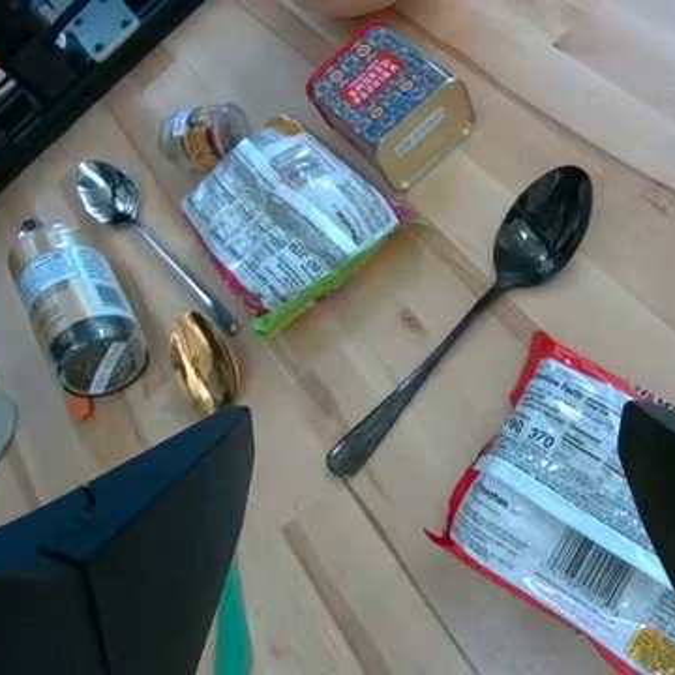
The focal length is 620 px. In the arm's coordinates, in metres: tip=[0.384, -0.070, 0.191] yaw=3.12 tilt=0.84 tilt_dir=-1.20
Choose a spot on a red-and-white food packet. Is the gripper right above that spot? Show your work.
Red-and-white food packet: at (584, 497)
Going straight down, the gripper lands at: (579, 526)
Gap right in the picture ≈ 0.003 m
Gap up in the picture ≈ 0.011 m
Picture right, in the arm's axes = (cos(yaw), sin(yaw)) = (cos(3.12), sin(3.12)) = (-1.000, 0.022)
Picture up, in the arm's axes = (-sin(yaw), cos(yaw)) = (-0.022, -1.000)
Move = gap right × picture right + gap up × picture up = 0.003 × (-1.000, 0.022) + 0.011 × (-0.022, -1.000) = (-0.003, -0.011) m
Goal = tip + move = (0.384, -0.070) + (-0.003, -0.011) = (0.381, -0.081) m
Distance to move = √((-0.003)² + (-0.011)²) = 0.011 m
Lined up (within 0.02 m)? 0.011 < 0.02, so yes
